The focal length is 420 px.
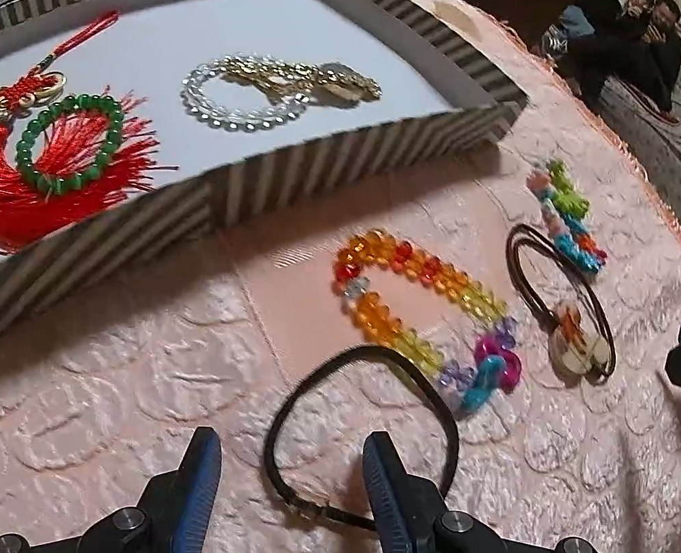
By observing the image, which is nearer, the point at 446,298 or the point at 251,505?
the point at 251,505

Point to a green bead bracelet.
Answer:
(71, 145)

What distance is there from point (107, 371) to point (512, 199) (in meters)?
0.204

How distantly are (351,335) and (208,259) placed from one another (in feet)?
0.190

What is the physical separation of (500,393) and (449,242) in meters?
0.068

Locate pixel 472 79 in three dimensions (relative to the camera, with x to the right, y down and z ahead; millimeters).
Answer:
(81, -121, 225)

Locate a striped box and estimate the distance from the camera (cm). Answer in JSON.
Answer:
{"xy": [133, 219], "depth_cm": 11.4}

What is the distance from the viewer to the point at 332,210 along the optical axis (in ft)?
0.561

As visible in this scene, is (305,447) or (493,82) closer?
(305,447)

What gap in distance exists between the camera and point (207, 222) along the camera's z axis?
0.142m

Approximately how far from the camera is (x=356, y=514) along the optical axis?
11.6 cm

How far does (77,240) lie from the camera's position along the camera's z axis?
0.104 meters

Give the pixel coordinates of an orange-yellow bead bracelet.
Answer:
[425, 313]

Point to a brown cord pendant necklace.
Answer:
[566,322]

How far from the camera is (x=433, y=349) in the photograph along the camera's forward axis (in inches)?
5.91

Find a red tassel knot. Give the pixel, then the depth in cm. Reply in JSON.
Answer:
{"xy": [19, 186], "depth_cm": 13.6}

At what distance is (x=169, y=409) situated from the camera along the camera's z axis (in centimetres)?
11.7

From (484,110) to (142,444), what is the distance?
199 millimetres

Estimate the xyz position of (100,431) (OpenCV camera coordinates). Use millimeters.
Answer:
(-74, 46, 107)

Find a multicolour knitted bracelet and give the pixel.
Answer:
(566,212)

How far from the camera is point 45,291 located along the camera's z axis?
111 mm

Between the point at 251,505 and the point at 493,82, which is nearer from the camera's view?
the point at 251,505

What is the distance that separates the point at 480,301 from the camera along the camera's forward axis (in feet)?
0.551
